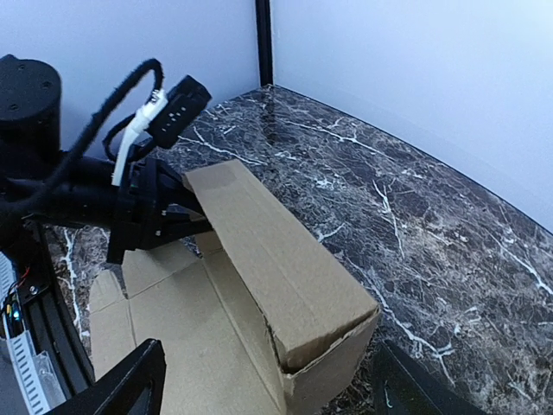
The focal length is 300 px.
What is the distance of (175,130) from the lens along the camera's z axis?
0.653 feet

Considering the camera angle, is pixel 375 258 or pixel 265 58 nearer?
pixel 375 258

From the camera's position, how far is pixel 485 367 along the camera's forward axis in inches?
10.62

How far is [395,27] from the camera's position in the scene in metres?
0.497

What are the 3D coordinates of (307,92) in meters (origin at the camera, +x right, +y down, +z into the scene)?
(0.110, -0.328, 0.789)

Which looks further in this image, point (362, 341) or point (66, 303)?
point (66, 303)

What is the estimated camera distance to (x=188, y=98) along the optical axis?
191mm

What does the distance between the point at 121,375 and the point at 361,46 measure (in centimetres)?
71.2

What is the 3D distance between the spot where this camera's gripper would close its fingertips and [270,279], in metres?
0.051

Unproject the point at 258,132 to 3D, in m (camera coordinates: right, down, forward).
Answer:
(-0.021, -0.167, 0.638)

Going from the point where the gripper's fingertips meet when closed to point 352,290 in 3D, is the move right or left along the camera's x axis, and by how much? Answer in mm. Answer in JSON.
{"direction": "right", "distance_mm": 41}

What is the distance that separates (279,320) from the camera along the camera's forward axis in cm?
12.3

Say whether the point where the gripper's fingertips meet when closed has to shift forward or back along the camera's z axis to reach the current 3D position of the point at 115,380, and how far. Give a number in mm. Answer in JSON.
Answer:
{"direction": "back", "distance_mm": 30}

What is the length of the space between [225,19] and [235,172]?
0.649 meters

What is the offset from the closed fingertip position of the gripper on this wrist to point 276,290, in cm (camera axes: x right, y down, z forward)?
(0.4, -1.4, 4.2)

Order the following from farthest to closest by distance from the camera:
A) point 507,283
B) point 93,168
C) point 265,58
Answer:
point 265,58
point 507,283
point 93,168

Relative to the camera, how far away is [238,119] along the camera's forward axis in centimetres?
68.2

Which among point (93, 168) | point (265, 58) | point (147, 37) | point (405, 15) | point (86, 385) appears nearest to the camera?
point (93, 168)

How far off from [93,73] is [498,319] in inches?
33.80

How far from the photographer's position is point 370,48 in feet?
1.880

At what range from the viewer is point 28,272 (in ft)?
1.240

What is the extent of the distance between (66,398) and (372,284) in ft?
1.427

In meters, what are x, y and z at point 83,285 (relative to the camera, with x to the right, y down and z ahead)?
(-0.281, 0.117, 0.380)

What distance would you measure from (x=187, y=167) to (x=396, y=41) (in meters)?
0.506

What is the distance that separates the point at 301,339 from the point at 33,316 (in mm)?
450

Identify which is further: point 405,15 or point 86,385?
point 405,15

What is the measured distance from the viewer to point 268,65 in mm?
829
